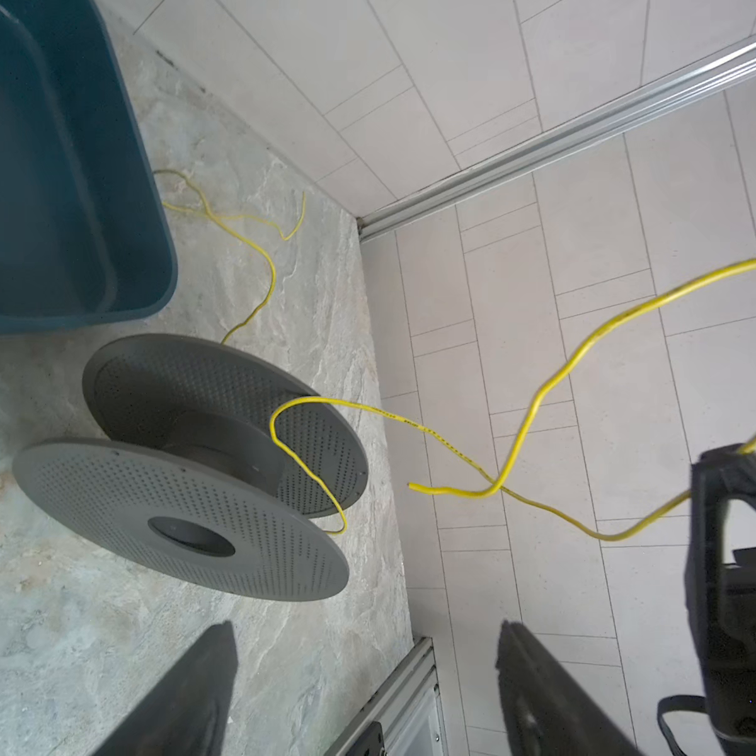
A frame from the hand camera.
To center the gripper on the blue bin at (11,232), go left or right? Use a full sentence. In this image, the blue bin sits on the gripper's left.
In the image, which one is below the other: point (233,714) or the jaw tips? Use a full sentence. Point (233,714) appears below the jaw tips in the image.
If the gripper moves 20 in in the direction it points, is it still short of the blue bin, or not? No.
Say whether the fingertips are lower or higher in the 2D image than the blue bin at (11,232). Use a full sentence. In the 2D image, the fingertips appear lower than the blue bin at (11,232).
